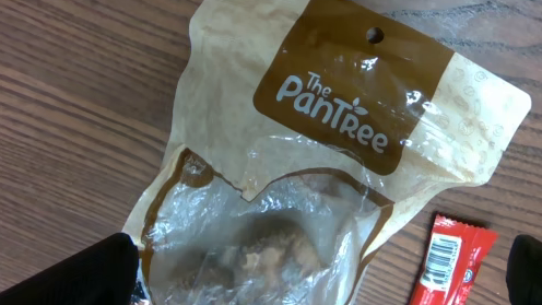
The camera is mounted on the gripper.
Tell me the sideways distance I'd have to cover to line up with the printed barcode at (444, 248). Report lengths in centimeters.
The off-center distance of the printed barcode at (444, 248) from the gripper centerline is 6.8 cm right.
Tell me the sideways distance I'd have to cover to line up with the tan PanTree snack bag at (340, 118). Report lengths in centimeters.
The off-center distance of the tan PanTree snack bag at (340, 118) from the gripper centerline is 1.1 cm right.
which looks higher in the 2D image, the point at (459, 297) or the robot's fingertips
In the 2D image, the robot's fingertips appear higher than the point at (459, 297).
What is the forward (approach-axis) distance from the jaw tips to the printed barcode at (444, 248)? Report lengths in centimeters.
Along the tool axis, the printed barcode at (444, 248) sits beyond the tool tip by 7.1 cm.
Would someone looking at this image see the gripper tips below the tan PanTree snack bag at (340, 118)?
Yes.
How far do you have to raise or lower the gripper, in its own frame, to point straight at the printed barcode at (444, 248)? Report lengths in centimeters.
In the gripper's own frame, the vertical correction needed to align with the printed barcode at (444, 248) is 6.9 cm down.
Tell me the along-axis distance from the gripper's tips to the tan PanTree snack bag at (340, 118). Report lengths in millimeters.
The remaining forward travel before the fingers are even with the tan PanTree snack bag at (340, 118) is 70 mm.
